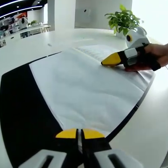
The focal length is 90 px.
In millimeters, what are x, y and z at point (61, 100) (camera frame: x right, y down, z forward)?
(-40, 31, 155)

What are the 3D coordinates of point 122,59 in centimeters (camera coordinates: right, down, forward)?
(9.6, -6.3, 20.4)

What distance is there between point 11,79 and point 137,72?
15.02 inches

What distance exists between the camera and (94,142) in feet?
0.242

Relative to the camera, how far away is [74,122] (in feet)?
0.414

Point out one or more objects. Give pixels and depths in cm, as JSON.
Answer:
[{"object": "leafy green potted plant", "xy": [122, 19], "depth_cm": 60.5}]

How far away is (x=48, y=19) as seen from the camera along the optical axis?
86.89 inches

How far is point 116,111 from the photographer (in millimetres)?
143

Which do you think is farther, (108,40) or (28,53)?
(108,40)

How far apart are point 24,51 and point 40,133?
41.2 centimetres

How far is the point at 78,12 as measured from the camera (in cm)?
258.7

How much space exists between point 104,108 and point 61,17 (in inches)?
114.96

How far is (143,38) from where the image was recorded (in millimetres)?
191

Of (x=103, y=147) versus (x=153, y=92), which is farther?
(x=153, y=92)

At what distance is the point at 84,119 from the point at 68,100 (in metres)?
0.046

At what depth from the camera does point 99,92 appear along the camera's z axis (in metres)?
0.174

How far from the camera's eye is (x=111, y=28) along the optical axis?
81.3 centimetres

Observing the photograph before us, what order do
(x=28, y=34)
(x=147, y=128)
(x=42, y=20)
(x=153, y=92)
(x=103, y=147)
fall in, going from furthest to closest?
1. (x=42, y=20)
2. (x=28, y=34)
3. (x=153, y=92)
4. (x=147, y=128)
5. (x=103, y=147)
